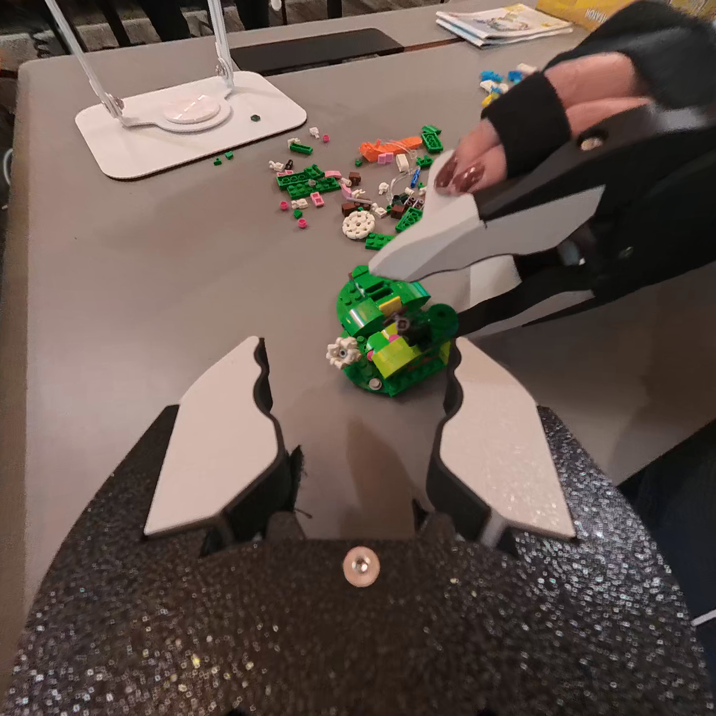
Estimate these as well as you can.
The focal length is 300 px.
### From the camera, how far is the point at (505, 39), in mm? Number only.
479

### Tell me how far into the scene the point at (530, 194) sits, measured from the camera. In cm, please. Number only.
10.3

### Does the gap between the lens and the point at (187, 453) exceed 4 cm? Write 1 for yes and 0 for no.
1

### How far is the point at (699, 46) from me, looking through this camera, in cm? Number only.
10.5

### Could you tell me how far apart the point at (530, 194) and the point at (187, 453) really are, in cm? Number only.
13.2

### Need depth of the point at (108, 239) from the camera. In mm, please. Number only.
252

